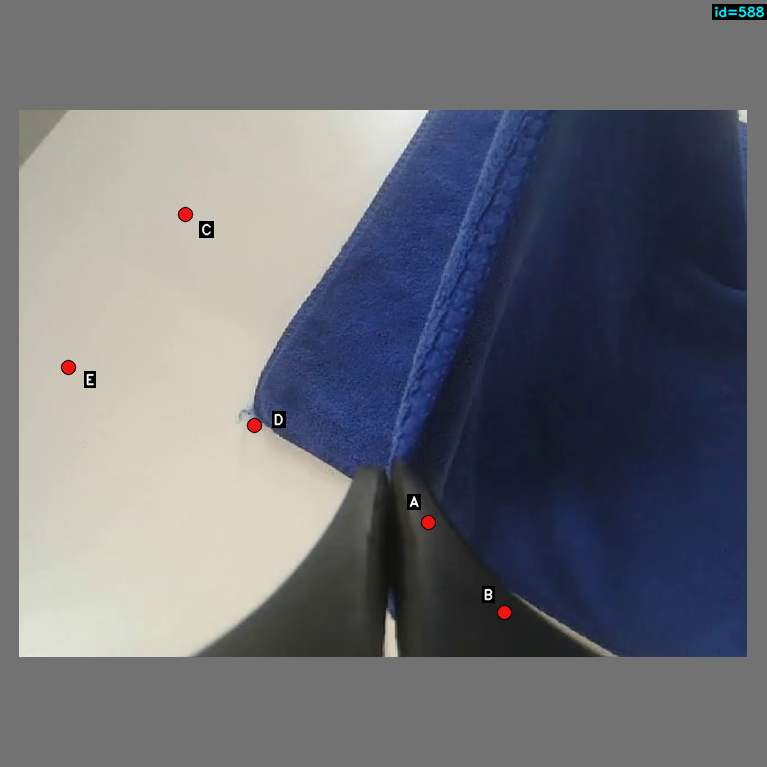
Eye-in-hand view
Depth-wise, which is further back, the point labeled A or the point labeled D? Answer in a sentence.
The point labeled D is further away.
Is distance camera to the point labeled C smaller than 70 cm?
Yes
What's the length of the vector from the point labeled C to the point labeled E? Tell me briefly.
roughly 12.2 cm
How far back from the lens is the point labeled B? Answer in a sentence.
It's about 6.9 cm away.
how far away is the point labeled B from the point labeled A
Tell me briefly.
Close to 2.5 cm.
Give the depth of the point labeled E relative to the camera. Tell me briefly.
Maybe 35.7 cm.
